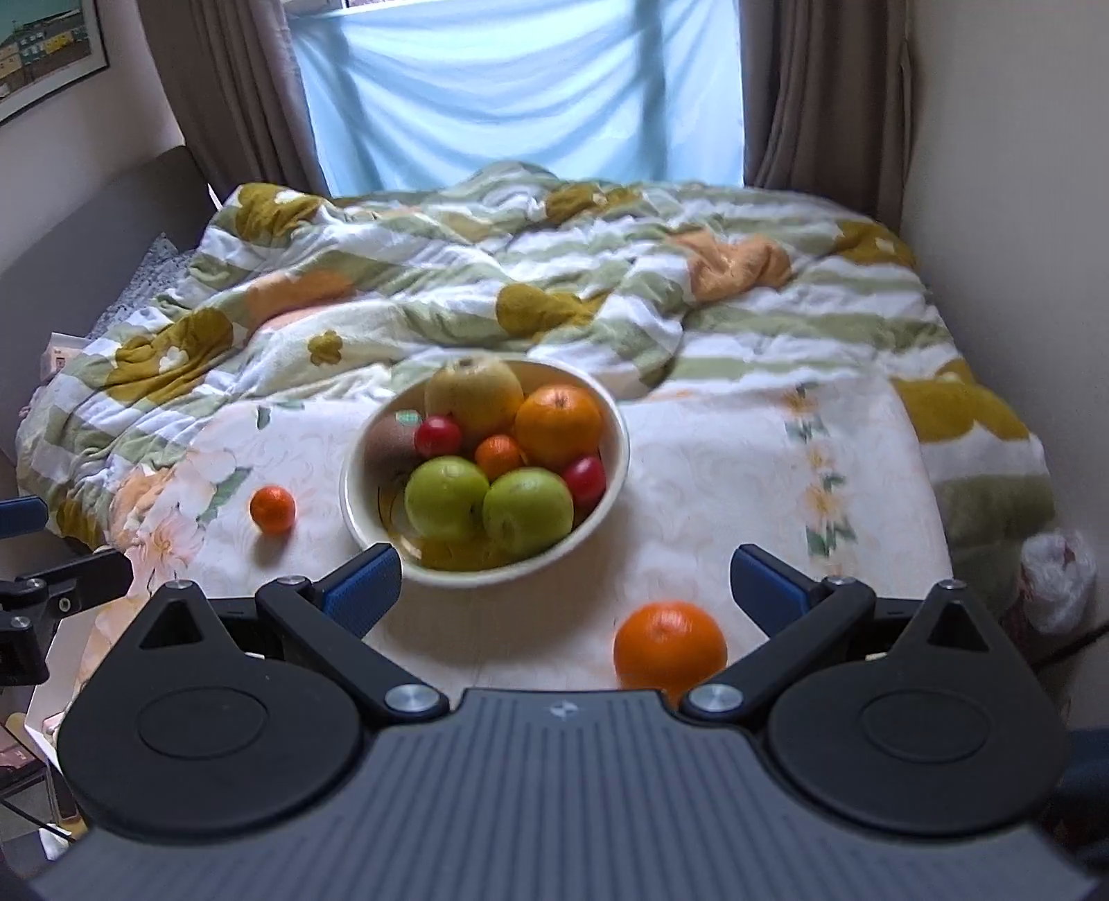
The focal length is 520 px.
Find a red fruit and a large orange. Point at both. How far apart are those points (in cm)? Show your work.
Red fruit: at (437, 436), depth: about 32.4 cm
Large orange: at (556, 427), depth: about 33.1 cm
Offset in the image plane: about 7.6 cm
Depth offset = 33.1 - 32.4 = 0.7 cm
Straight-line distance = sqrt(offset in the image plane^2 + depth offset^2) = sqrt(7.6^2 + 0.7^2) = 7.6 cm
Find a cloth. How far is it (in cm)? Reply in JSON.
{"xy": [421, 95], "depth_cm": 128.0}
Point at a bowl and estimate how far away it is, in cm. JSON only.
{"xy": [371, 489], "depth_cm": 35.1}
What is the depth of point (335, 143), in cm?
137.4
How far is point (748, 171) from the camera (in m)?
1.250
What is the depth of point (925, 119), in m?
0.815
